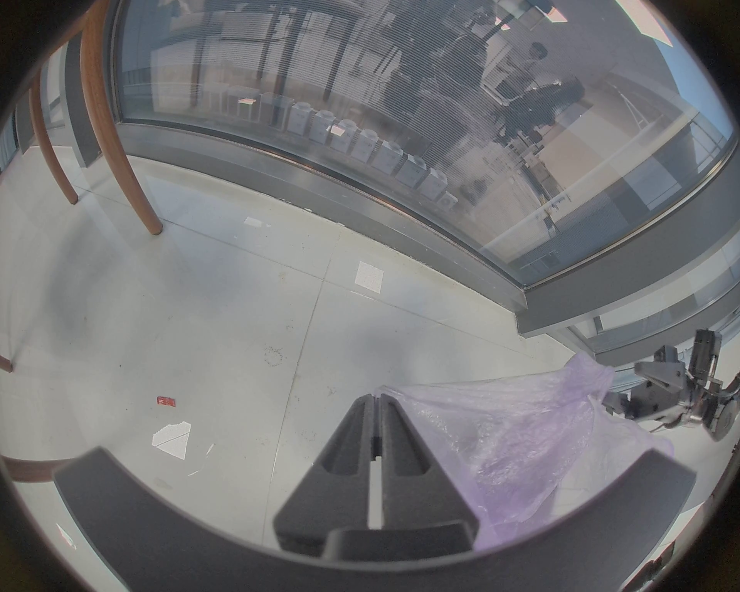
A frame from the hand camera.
How far is pixel (299, 289) from me, looking through this camera?
[1] 6.4 inches
[2] 12.7 inches
[3] 25.2 inches
[4] 3.2 inches
2
what is distance of pixel (350, 165) to the camera
[1] 30.7 inches
[2] 14.9 inches
2
Tell me the distance from the camera to pixel (303, 249).
[1] 34.8 inches
[2] 22.0 inches
[3] 13.9 inches
[4] 55.0 inches
3
If you measured straight from pixel (354, 217) to pixel (497, 308) with a ruler, what would you get?
[1] 5.5 inches
[2] 10.8 inches
[3] 21.1 inches
3
Camera-to-pixel (354, 217) range?
[1] 3.3 inches
[2] 15.5 inches
[3] 9.2 inches
[4] 5.5 inches
2
Please report the distance between the lens and pixel (497, 308).
[1] 32.9 inches
[2] 16.5 inches
[3] 23.3 inches
[4] 11.7 inches
3
does the camera sit more than 7 inches from pixel (330, 389)
[1] Yes
[2] No
1
